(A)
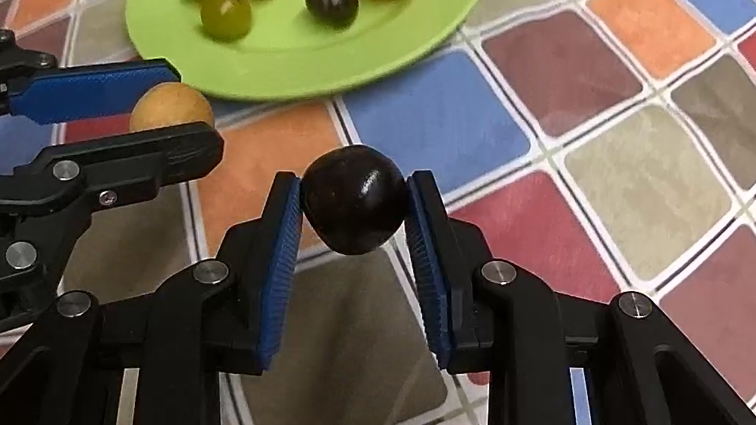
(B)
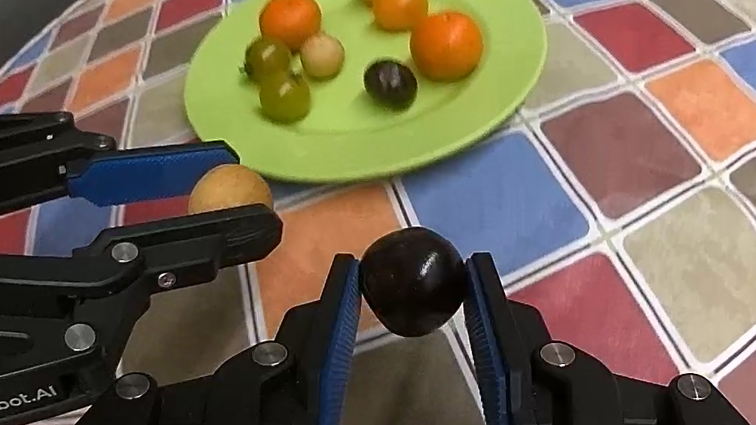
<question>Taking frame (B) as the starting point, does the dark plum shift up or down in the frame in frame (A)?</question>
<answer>up</answer>
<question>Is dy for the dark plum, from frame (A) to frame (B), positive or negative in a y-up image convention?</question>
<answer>negative</answer>
